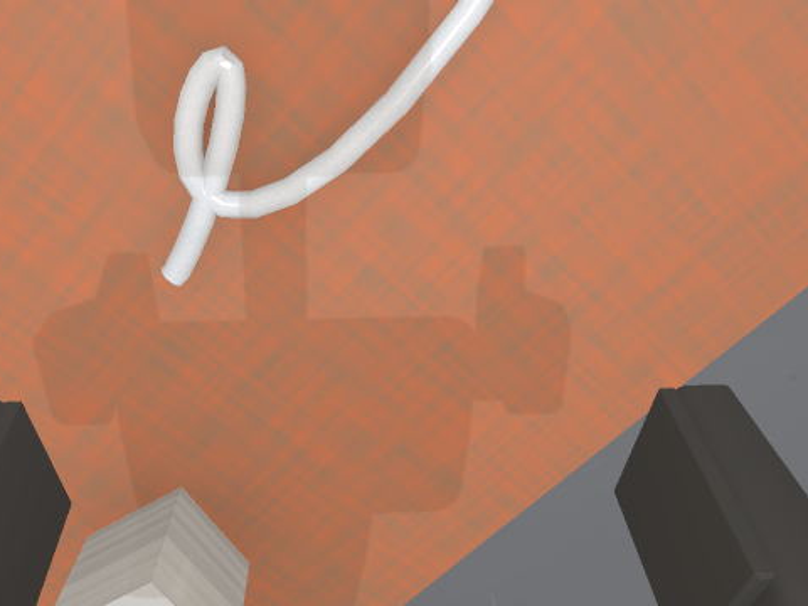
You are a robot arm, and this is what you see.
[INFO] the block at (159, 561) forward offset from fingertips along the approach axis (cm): 3.2
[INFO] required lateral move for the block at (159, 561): left
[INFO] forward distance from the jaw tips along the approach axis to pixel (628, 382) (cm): 7.1
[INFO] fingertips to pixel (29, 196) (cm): 11.6
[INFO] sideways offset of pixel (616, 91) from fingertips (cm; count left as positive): -6.7
